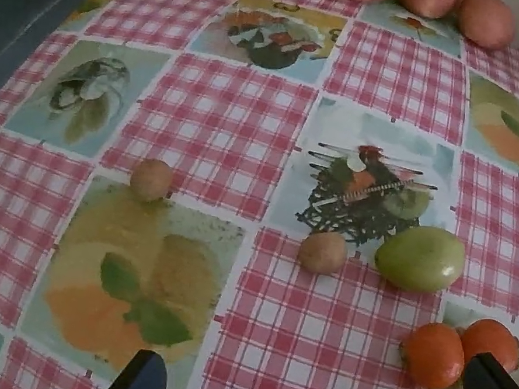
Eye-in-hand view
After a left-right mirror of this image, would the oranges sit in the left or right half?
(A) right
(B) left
(B) left
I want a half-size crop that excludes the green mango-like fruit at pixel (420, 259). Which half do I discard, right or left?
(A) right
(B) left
(A) right
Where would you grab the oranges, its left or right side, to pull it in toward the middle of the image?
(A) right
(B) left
(B) left
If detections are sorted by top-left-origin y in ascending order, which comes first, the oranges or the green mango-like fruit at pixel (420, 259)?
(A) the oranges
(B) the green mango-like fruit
(B) the green mango-like fruit
